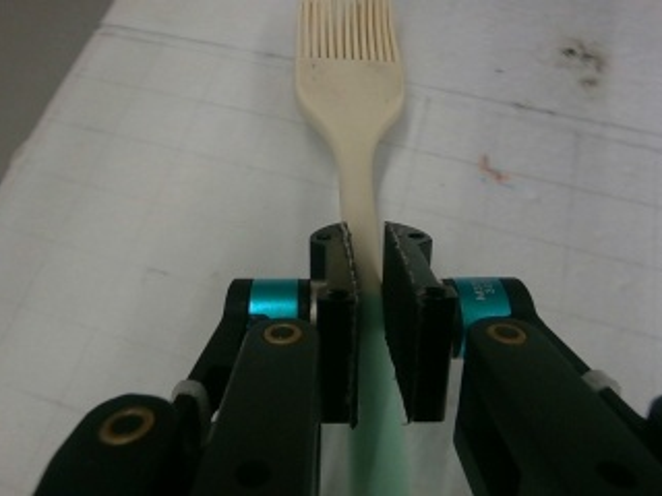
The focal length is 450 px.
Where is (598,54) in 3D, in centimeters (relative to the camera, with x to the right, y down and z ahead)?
(9.0, -6.5, 15.2)

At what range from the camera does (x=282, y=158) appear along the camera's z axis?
138mm

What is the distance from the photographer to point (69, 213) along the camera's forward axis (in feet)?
0.431

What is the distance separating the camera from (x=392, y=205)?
131 millimetres

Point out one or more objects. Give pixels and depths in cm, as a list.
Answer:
- slotted spatula (352, 79): 12.8 cm

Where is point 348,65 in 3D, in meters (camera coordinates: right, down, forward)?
(0.005, -0.053, 0.131)

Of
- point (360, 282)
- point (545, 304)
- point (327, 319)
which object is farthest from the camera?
point (545, 304)

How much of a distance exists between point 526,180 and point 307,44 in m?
0.077

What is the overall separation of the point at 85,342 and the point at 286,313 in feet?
0.240

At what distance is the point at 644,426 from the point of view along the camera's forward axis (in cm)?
5.1

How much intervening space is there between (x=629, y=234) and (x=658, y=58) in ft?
0.225

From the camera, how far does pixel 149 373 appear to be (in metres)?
0.114

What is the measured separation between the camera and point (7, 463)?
0.347ft

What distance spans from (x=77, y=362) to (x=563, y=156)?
15.0cm

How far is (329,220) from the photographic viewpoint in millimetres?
130

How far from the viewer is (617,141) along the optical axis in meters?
0.139

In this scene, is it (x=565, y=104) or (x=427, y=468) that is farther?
(x=565, y=104)

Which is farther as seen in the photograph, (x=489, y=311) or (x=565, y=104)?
(x=565, y=104)
